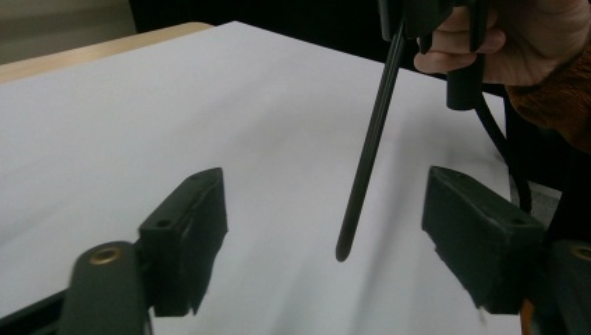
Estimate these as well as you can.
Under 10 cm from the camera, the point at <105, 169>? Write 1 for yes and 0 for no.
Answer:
0
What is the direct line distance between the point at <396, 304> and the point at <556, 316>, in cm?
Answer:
Straight line: 13.4 cm.
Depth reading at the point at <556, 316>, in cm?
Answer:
It's 6.0 cm away.
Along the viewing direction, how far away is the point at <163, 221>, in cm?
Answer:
I'd say 6.7 cm.
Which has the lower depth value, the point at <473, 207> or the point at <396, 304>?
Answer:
The point at <473, 207>.
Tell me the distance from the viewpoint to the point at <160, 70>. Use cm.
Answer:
Somewhere near 39.0 cm.
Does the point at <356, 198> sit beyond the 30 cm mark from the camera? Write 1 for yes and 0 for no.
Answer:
0
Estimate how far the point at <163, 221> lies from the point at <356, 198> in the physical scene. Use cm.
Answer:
8.2 cm
